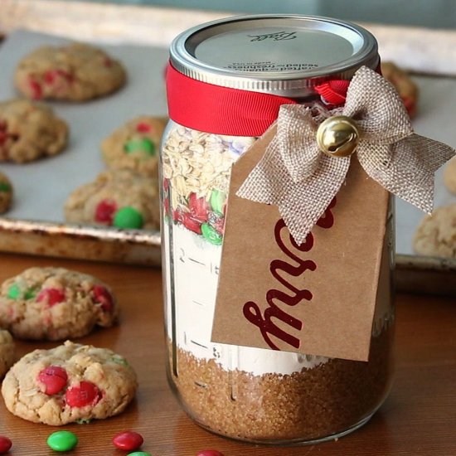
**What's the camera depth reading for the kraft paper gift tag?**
about 57.1 centimeters

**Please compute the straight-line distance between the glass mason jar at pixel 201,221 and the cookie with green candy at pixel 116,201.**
about 23.0 centimeters

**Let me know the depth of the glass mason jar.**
about 58.9 centimeters

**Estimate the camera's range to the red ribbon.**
about 55.7 centimeters

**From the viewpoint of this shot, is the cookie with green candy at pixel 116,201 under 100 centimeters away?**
yes

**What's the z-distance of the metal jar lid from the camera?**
about 57.6 centimeters

